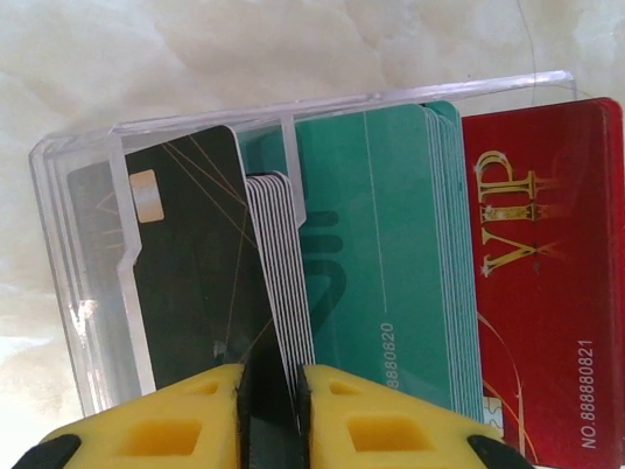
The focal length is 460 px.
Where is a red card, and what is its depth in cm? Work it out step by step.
Position in the image: (546, 174)
Endpoints: (542, 107), (554, 466)
Size in the image = √((554 − 542)² + (466 − 107)²) = 359 px
True size ≈ 8.8 cm
Distance from the camera = focal length × true size ÷ size in the image = 460 × 8.8 ÷ 359 = 11.3 cm
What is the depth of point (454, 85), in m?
0.17
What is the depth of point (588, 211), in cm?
10.4
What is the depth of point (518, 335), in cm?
11.0
